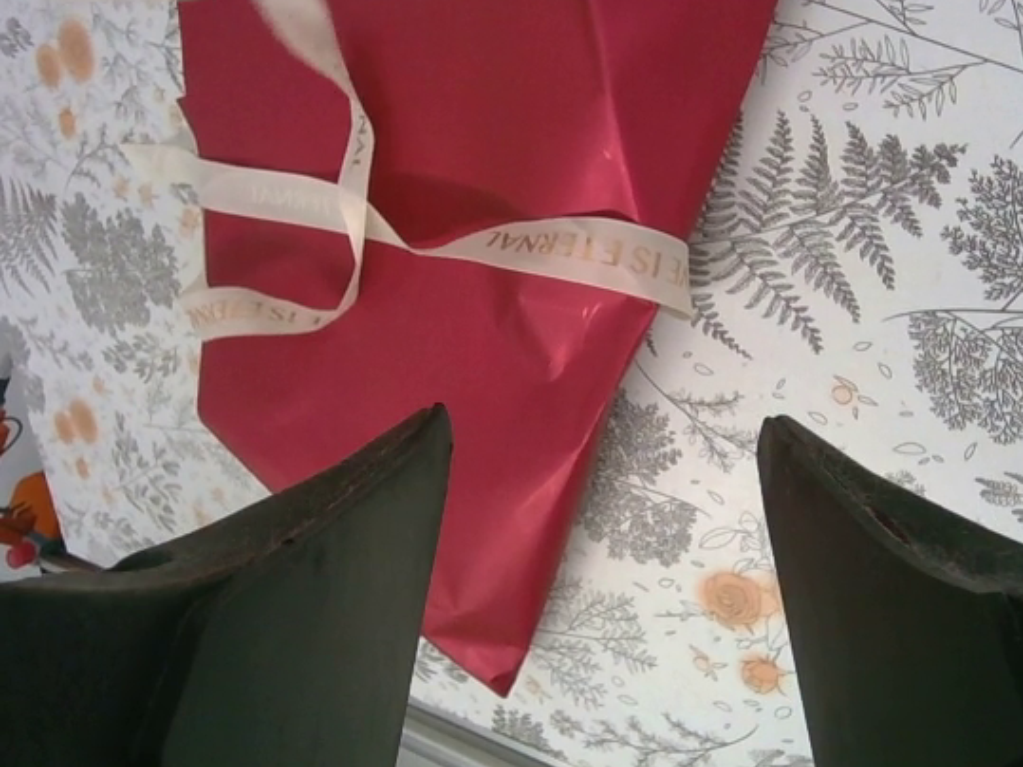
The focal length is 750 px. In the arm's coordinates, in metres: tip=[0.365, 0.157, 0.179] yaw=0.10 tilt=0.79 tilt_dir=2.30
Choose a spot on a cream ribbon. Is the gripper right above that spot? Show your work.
Cream ribbon: at (627, 259)
Where the gripper would land: (827, 290)
Gap right in the image ≈ -0.057 m
Gap up in the image ≈ 0.014 m
Image right, in the arm's axes = (cos(yaw), sin(yaw)) = (cos(0.10), sin(0.10)) = (0.995, 0.100)
Image up, in the arm's axes = (-sin(yaw), cos(yaw)) = (-0.100, 0.995)
Move = gap right · image right + gap up · image up = -0.057 · (0.995, 0.100) + 0.014 · (-0.100, 0.995) = (-0.058, 0.008) m
Target = tip + move = (0.365, 0.157) + (-0.058, 0.008) = (0.307, 0.165) m
Distance to move = √((-0.058)² + 0.008²) = 0.059 m
Lined up (within 0.02 m)? 0.059 ≥ 0.02, so no
